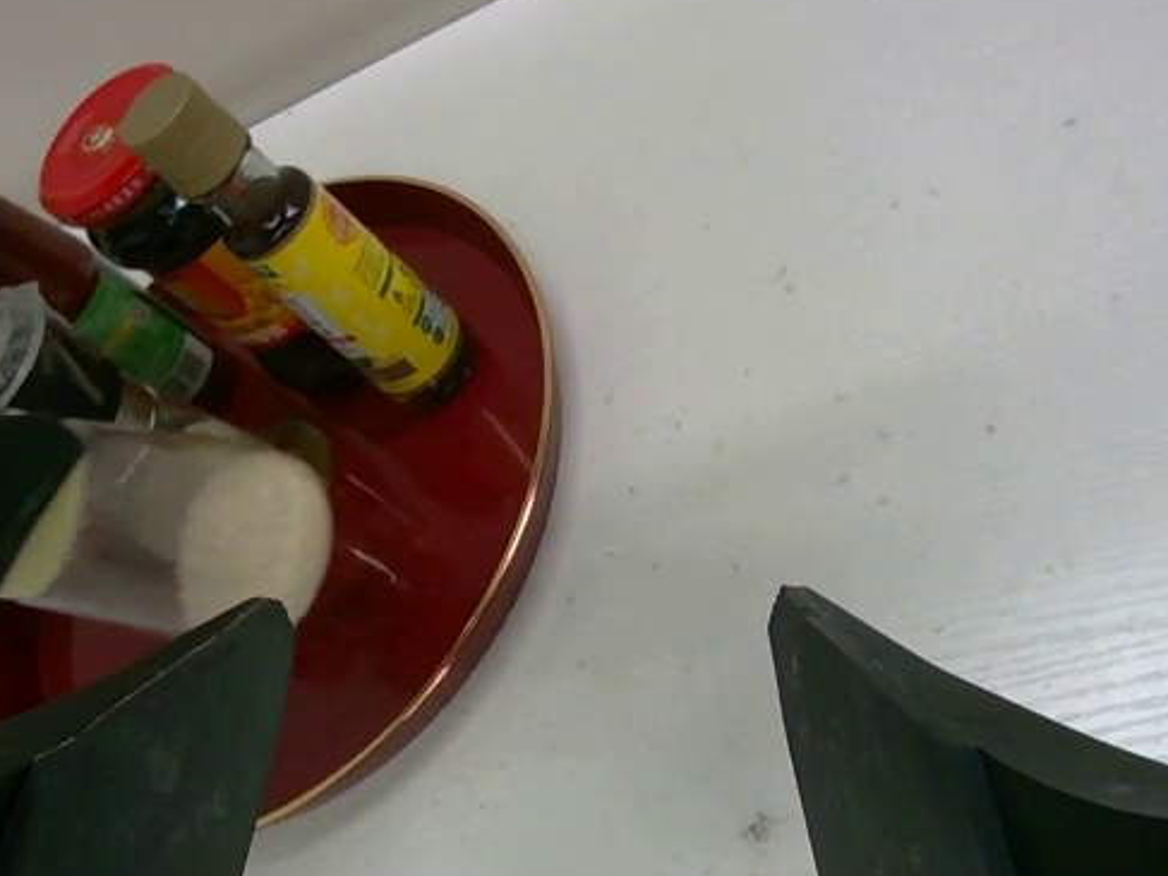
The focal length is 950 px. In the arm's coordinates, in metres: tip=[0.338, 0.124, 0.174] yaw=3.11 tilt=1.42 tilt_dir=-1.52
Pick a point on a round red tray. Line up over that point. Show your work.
Round red tray: pixel (389, 644)
Going straight down, the gripper lands at: (794, 796)
Error right in the image: about -0.138 m
Error up in the image: about 0.067 m
Image right, in the arm's axes = (cos(yaw), sin(yaw)) = (cos(3.11), sin(3.11)) = (-1.000, 0.032)
Image up, in the arm's axes = (-sin(yaw), cos(yaw)) = (-0.032, -1.000)
Move = error right * image right + error up * image up = -0.138 * (-1.000, 0.032) + 0.067 * (-0.032, -1.000) = (0.136, -0.071) m
Target = tip + move = (0.338, 0.124) + (0.136, -0.071) = (0.474, 0.053) m
Distance to move = sqrt(0.136^2 + (-0.071)^2) = 0.153 m
Lined up before moving (within 0.02 m)? 0.153 >= 0.02, so no
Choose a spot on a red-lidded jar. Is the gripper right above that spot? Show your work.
Red-lidded jar: pixel (101, 188)
Going straight down, the gripper lands at: (794, 796)
Error right in the image: about -0.165 m
Error up in the image: about 0.184 m
Image right, in the arm's axes = (cos(yaw), sin(yaw)) = (cos(3.11), sin(3.11)) = (-1.000, 0.032)
Image up, in the arm's axes = (-sin(yaw), cos(yaw)) = (-0.032, -1.000)
Move = error right * image right + error up * image up = -0.165 * (-1.000, 0.032) + 0.184 * (-0.032, -1.000) = (0.159, -0.189) m
Target = tip + move = (0.338, 0.124) + (0.159, -0.189) = (0.497, -0.065) m
Distance to move = sqrt(0.159^2 + (-0.189)^2) = 0.247 m
Lined up (within 0.02 m)? 0.247 >= 0.02, so no
